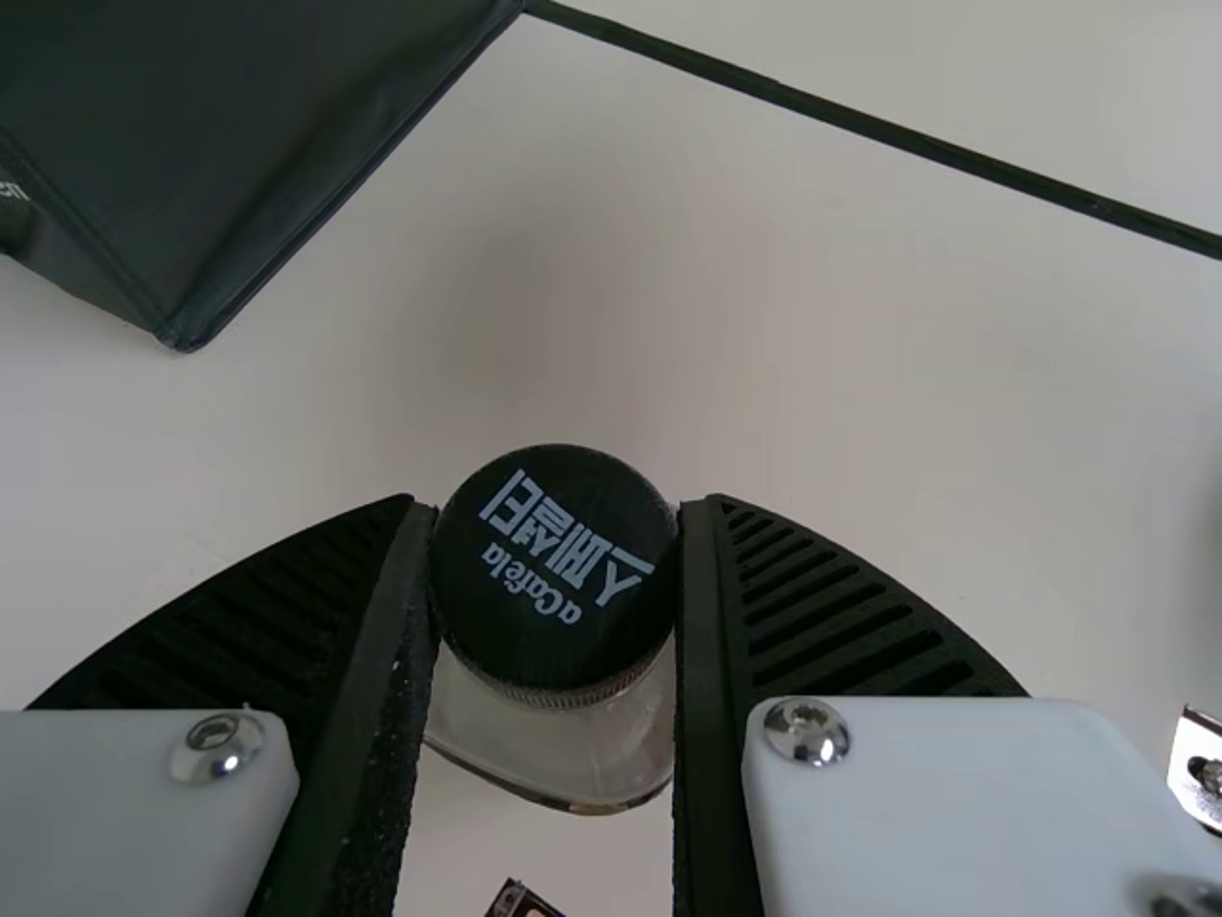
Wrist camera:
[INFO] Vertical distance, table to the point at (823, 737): 21.3 centimeters.
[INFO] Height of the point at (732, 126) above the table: 0.0 centimeters.
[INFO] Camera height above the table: 28.4 centimeters.
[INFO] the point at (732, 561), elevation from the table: 18.1 centimeters.
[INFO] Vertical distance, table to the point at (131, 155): 8.2 centimeters.
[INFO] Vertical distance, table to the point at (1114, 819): 21.8 centimeters.
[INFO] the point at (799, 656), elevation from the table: 19.6 centimeters.
